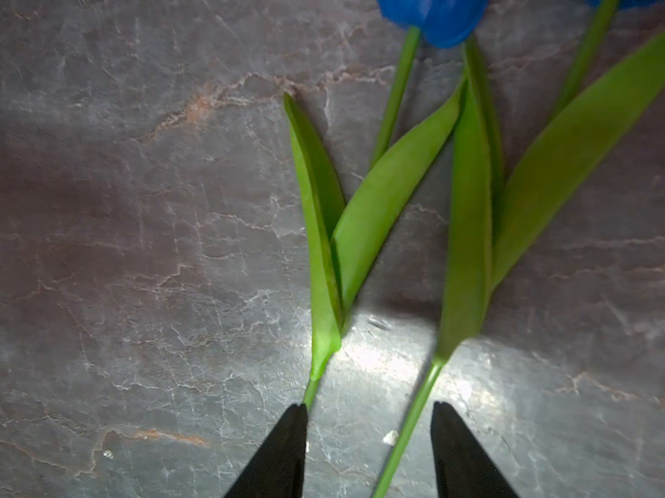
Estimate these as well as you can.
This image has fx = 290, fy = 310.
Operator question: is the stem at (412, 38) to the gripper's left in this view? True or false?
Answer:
False.
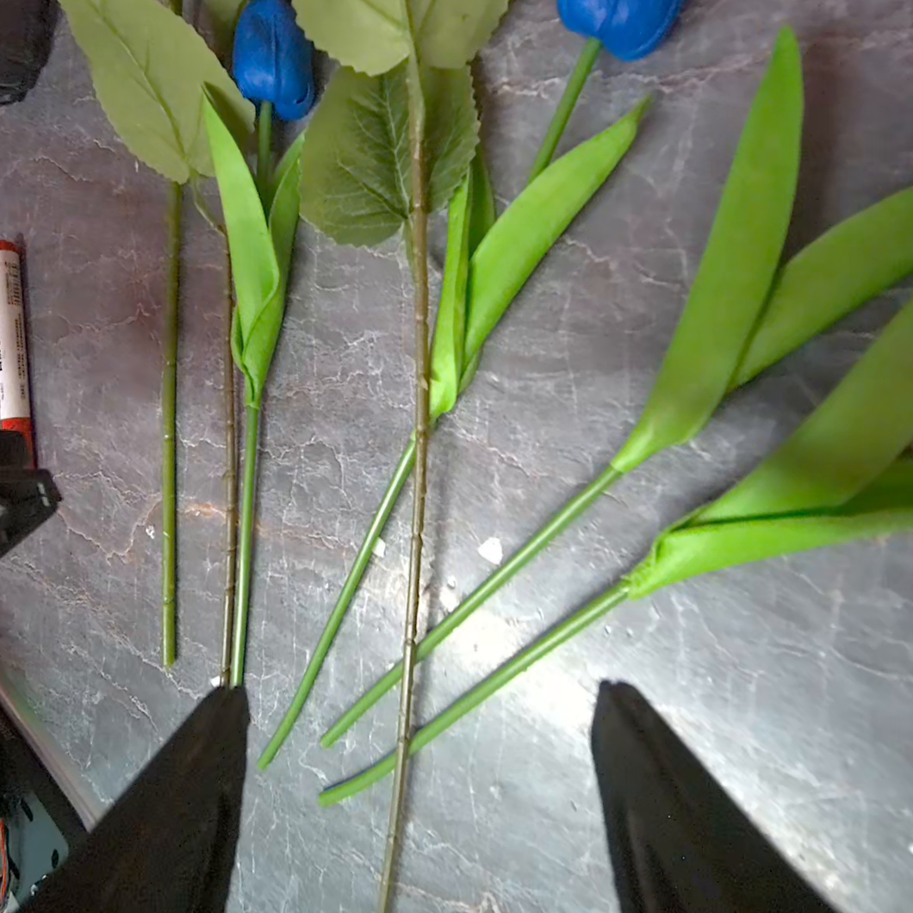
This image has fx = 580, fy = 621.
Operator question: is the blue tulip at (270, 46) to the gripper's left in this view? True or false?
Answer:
True.
